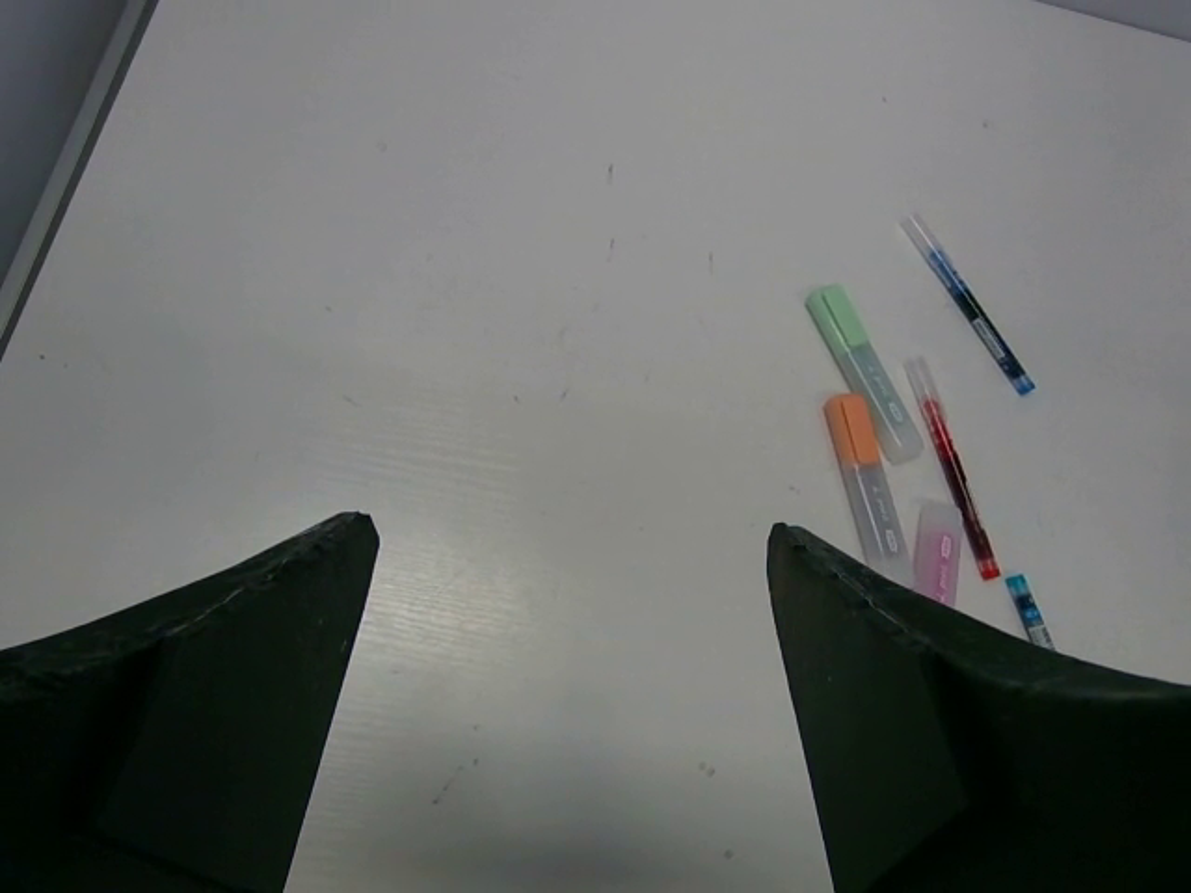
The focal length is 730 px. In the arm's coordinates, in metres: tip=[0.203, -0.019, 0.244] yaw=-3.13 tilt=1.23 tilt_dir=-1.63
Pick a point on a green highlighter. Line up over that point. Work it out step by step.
Green highlighter: pixel (860, 369)
Going straight down, the gripper lands at: (497, 641)
Gap right in the image ≈ 0.210 m
Gap up in the image ≈ 0.164 m
Image right, in the arm's axes = (cos(yaw), sin(yaw)) = (cos(-3.13), sin(-3.13)) = (-1.000, -0.012)
Image up, in the arm's axes = (-sin(yaw), cos(yaw)) = (0.012, -1.000)
Move = gap right * image right + gap up * image up = 0.210 * (-1.000, -0.012) + 0.164 * (0.012, -1.000) = (-0.208, -0.167) m
New position = tip + move = (0.203, -0.019) + (-0.208, -0.167) = (-0.005, -0.186) m
Distance to move = sqrt((-0.208)^2 + (-0.167)^2) = 0.267 m
Lined up before moving (within 0.02 m)? 0.267 >= 0.02, so no
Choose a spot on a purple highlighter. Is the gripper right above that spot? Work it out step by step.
Purple highlighter: pixel (936, 551)
Going straight down, the gripper lands at: (497, 641)
Gap right in the image ≈ 0.250 m
Gap up in the image ≈ 0.055 m
Image right, in the arm's axes = (cos(yaw), sin(yaw)) = (cos(-3.13), sin(-3.13)) = (-1.000, -0.012)
Image up, in the arm's axes = (-sin(yaw), cos(yaw)) = (0.012, -1.000)
Move = gap right * image right + gap up * image up = 0.250 * (-1.000, -0.012) + 0.055 * (0.012, -1.000) = (-0.249, -0.058) m
New position = tip + move = (0.203, -0.019) + (-0.249, -0.058) = (-0.046, -0.077) m
Distance to move = sqrt((-0.249)^2 + (-0.058)^2) = 0.256 m
Lined up (within 0.02 m)? 0.256 >= 0.02, so no
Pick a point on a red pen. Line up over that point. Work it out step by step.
Red pen: pixel (951, 464)
Going straight down, the gripper lands at: (497, 641)
Gap right in the image ≈ 0.266 m
Gap up in the image ≈ 0.109 m
Image right, in the arm's axes = (cos(yaw), sin(yaw)) = (cos(-3.13), sin(-3.13)) = (-1.000, -0.012)
Image up, in the arm's axes = (-sin(yaw), cos(yaw)) = (0.012, -1.000)
Move = gap right * image right + gap up * image up = 0.266 * (-1.000, -0.012) + 0.109 * (0.012, -1.000) = (-0.265, -0.112) m
New position = tip + move = (0.203, -0.019) + (-0.265, -0.112) = (-0.062, -0.131) m
Distance to move = sqrt((-0.265)^2 + (-0.112)^2) = 0.288 m
Lined up before moving (within 0.02 m)? 0.288 >= 0.02, so no
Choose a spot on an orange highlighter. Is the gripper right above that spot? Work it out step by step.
Orange highlighter: pixel (860, 479)
Going straight down, the gripper lands at: (497, 641)
Gap right in the image ≈ 0.204 m
Gap up in the image ≈ 0.096 m
Image right, in the arm's axes = (cos(yaw), sin(yaw)) = (cos(-3.13), sin(-3.13)) = (-1.000, -0.012)
Image up, in the arm's axes = (-sin(yaw), cos(yaw)) = (0.012, -1.000)
Move = gap right * image right + gap up * image up = 0.204 * (-1.000, -0.012) + 0.096 * (0.012, -1.000) = (-0.203, -0.098) m
New position = tip + move = (0.203, -0.019) + (-0.203, -0.098) = (0.000, -0.117) m
Distance to move = sqrt((-0.203)^2 + (-0.098)^2) = 0.225 m
Lined up (within 0.02 m)? 0.225 >= 0.02, so no
